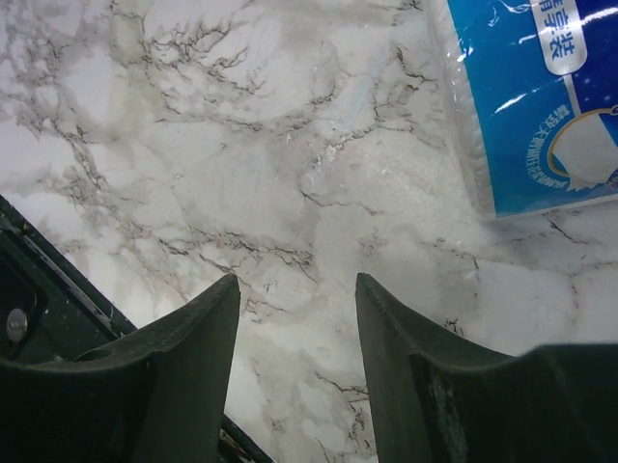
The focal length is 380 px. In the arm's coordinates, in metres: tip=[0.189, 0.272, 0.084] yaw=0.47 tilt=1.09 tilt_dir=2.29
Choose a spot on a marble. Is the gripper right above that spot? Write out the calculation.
Marble: pixel (191, 142)
Spot straight below the gripper: (355, 286)
Error right in the picture: about -0.120 m
Error up in the picture: about 0.107 m
Picture right, in the arm's axes = (cos(yaw), sin(yaw)) = (cos(0.47), sin(0.47)) = (0.892, 0.453)
Picture up, in the arm's axes = (-sin(yaw), cos(yaw)) = (-0.453, 0.892)
Move = error right * picture right + error up * picture up = -0.120 * (0.892, 0.453) + 0.107 * (-0.453, 0.892) = (-0.156, 0.041) m
New position = tip + move = (0.189, 0.272) + (-0.156, 0.041) = (0.033, 0.313) m
Distance to move = sqrt((-0.156)^2 + 0.041^2) = 0.161 m
Lined up (within 0.02 m)? 0.161 >= 0.02, so no
